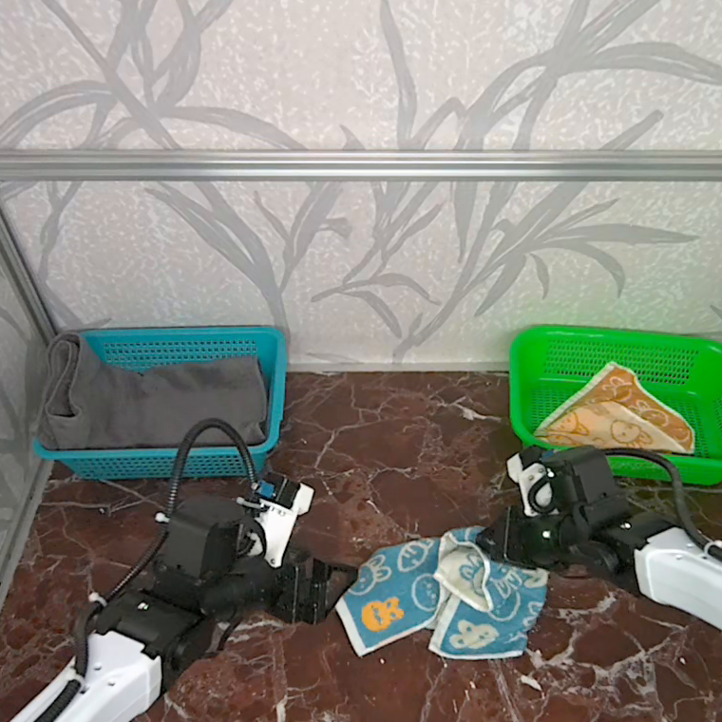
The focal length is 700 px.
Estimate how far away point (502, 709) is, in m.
0.865
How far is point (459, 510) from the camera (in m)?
1.056
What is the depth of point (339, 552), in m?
1.006
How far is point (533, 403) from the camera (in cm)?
119.2
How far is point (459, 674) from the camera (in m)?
0.893
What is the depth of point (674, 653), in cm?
91.2
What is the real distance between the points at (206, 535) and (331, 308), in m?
0.653
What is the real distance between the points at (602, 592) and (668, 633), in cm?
9.5
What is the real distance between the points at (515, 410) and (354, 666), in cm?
44.0
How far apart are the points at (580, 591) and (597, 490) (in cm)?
30.2
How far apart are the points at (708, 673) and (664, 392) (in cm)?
48.3
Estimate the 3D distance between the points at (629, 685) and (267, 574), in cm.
49.7
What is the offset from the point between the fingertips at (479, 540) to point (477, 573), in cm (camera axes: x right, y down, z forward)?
-0.8, 3.6, -3.6
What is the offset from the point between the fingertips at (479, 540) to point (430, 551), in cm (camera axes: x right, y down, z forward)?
-5.8, 2.4, 5.5
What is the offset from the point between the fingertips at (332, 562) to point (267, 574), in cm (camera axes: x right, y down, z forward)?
-6.1, -0.7, -9.7
